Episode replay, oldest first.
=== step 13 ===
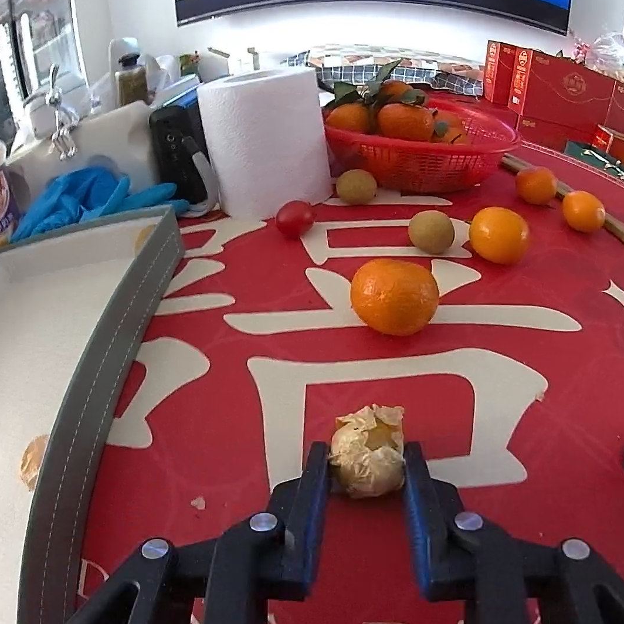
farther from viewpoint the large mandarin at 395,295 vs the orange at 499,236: the orange
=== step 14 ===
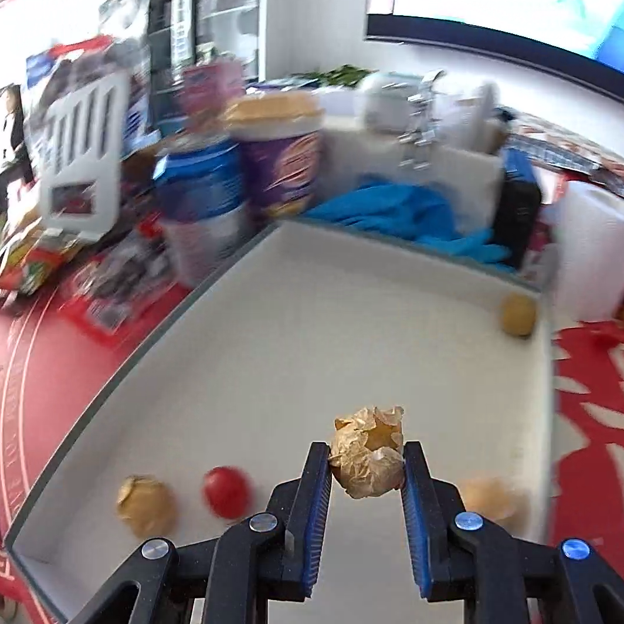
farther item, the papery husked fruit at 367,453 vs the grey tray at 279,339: the grey tray
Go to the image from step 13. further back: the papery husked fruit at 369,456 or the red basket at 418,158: the red basket
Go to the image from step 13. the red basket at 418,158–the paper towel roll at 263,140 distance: 10.1 cm
